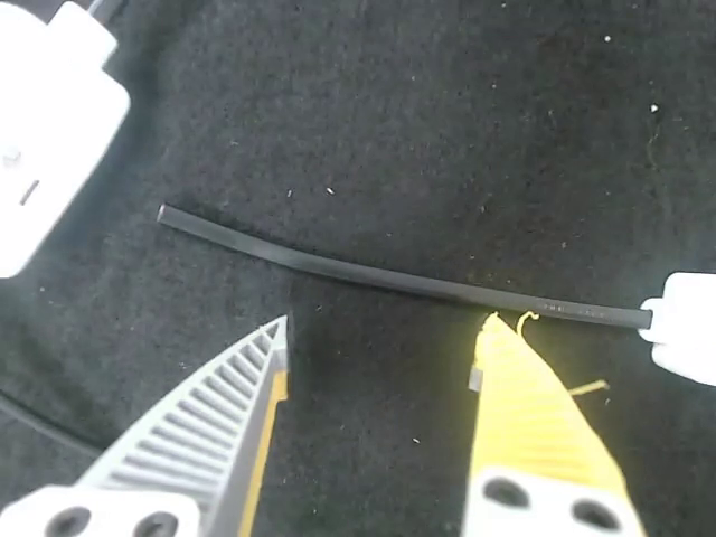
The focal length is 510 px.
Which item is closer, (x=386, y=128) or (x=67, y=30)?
(x=67, y=30)

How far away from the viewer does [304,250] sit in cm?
13.5

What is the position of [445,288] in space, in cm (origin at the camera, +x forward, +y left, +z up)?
(13.9, -2.8, -0.7)

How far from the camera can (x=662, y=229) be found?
14.6 centimetres

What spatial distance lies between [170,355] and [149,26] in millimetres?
82

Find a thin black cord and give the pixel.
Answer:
(369, 274)

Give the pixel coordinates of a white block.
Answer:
(46, 124)

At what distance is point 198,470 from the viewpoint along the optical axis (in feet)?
0.258

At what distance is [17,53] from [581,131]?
0.135 metres

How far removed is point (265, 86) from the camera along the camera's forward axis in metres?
0.130

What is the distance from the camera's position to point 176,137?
0.128m

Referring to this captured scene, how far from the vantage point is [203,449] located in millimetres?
82

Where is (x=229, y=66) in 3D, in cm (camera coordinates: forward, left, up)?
(12.8, 2.9, 4.9)

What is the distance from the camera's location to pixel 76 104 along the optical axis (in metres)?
0.108

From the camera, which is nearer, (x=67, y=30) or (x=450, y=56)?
(x=67, y=30)

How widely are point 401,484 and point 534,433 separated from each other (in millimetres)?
66

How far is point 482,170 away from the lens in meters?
0.138

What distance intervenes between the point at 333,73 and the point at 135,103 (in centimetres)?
5.0
